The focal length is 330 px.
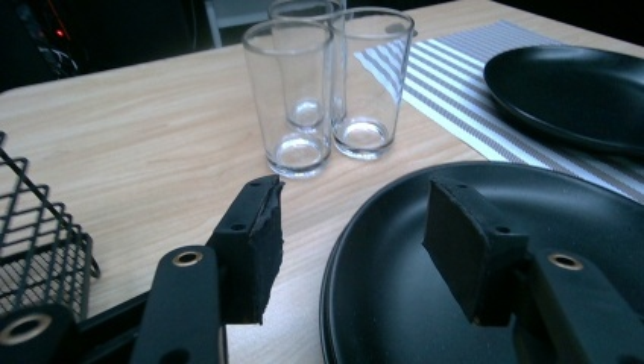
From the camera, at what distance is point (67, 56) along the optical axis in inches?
56.08

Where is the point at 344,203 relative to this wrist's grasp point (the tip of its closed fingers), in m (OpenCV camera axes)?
(0.007, 0.009, 0.145)

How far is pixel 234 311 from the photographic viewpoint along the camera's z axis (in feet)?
0.259

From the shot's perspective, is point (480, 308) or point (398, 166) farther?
point (398, 166)

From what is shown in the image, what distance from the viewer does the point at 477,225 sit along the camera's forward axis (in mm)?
74

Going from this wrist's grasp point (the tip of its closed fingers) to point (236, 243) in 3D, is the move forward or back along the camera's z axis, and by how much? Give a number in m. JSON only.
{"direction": "back", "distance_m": 0.040}

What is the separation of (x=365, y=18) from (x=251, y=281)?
0.253 meters

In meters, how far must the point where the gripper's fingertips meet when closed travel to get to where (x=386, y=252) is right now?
0.100

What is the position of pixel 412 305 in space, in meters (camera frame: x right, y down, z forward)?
(0.051, 0.070, 0.189)

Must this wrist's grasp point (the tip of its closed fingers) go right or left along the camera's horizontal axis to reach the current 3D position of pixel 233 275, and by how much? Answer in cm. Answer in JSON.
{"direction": "left", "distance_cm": 3.0}

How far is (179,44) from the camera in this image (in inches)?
59.33

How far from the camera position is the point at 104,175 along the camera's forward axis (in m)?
0.289

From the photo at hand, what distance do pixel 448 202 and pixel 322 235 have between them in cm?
15.7

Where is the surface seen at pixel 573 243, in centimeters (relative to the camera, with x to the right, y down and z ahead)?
(15.8, 3.8, 20.6)

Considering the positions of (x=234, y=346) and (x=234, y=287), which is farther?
(x=234, y=346)

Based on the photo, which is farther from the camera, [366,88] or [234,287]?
[366,88]

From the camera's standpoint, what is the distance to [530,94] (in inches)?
14.06

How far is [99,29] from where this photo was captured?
5.107 feet

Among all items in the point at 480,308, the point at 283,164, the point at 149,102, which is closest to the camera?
the point at 480,308

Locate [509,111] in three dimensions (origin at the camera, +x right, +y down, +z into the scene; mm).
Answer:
(175, -67, 307)

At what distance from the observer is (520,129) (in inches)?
12.73

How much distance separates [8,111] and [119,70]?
0.425ft

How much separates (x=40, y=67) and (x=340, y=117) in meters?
1.354

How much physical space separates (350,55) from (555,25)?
19.72 inches

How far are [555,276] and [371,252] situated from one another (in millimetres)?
140

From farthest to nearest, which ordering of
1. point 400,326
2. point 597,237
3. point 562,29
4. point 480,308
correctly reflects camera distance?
point 562,29 > point 597,237 > point 400,326 > point 480,308

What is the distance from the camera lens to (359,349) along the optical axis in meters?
0.155
